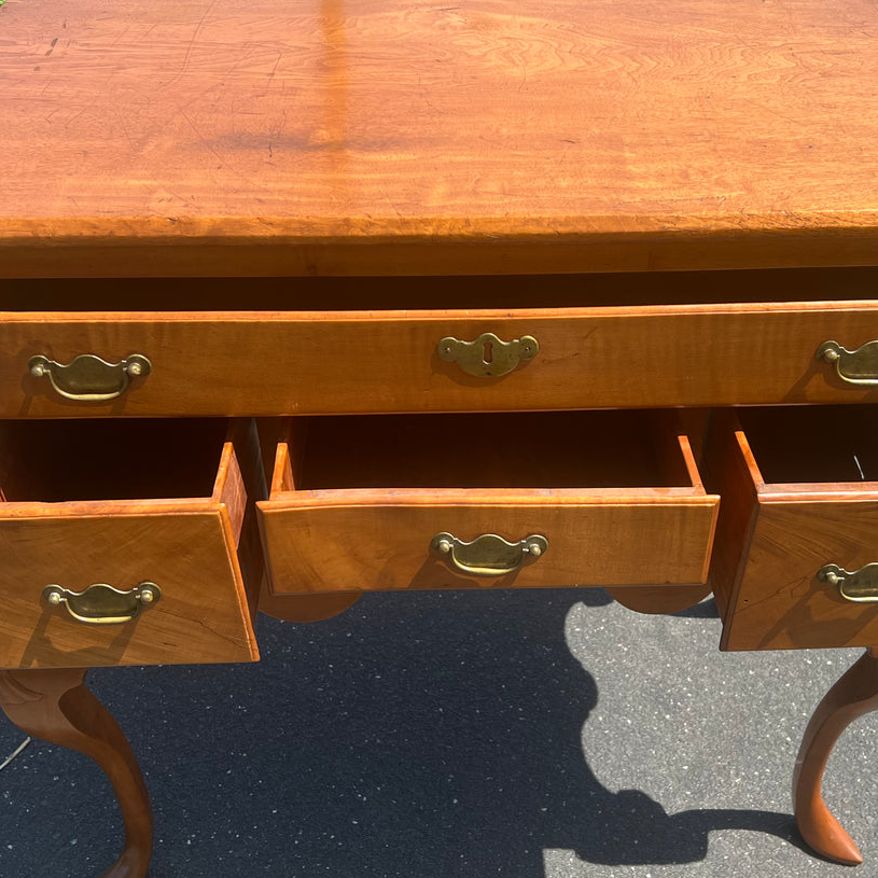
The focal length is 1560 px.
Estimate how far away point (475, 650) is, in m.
1.615
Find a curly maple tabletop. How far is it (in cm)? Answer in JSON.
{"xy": [451, 125], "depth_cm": 121.2}
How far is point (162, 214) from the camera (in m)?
1.075
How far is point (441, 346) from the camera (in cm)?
107.6
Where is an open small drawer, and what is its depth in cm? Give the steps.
Position in the image: (483, 504)
Edge pixels: (259, 506), (716, 498)
Apparent size = sqrt((716 - 259)**2 + (506 - 498)**2) = 457 px
Actual size ~ 32.2 cm
Depth = focal length * actual size / apparent size = 1560 * 32.2 / 457 = 109.9 cm
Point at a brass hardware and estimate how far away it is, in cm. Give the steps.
Position in the image: (89, 376)
Edge pixels: (31, 376), (149, 373)
Apparent size = sqrt((149 - 31)**2 + (376 - 373)**2) = 118 px
Actual size ~ 8.1 cm
Depth = focal length * actual size / apparent size = 1560 * 8.1 / 118 = 107.1 cm
